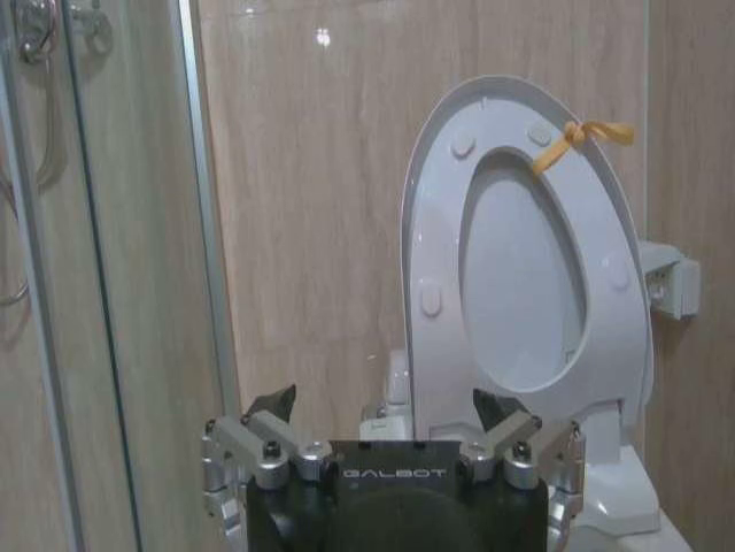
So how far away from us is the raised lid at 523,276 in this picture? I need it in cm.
Close to 63.8 centimeters.
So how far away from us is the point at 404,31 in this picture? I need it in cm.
Close to 86.5 centimeters.
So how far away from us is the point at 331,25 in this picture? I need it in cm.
Close to 86.2 centimeters.
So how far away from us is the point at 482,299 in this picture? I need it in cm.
Close to 63.6 centimeters.
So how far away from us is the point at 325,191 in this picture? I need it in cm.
Close to 89.3 centimeters.
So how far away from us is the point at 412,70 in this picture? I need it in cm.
Close to 87.2 centimeters.
